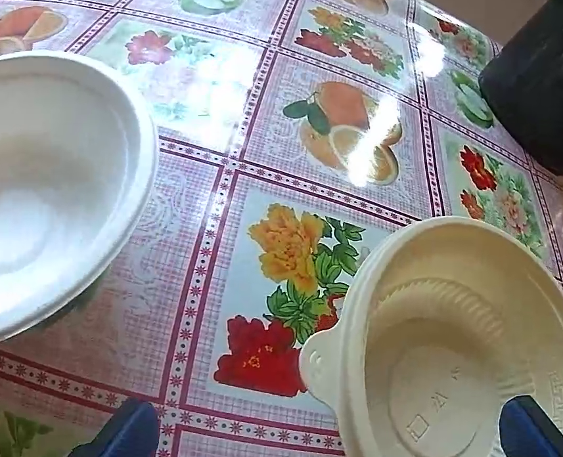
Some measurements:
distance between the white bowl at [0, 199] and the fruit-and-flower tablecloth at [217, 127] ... 119 mm
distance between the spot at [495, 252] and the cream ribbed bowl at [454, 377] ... 64 mm
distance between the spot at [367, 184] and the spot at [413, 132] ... 77 mm
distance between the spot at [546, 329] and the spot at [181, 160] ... 202 mm
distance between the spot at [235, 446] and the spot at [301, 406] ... 32 mm
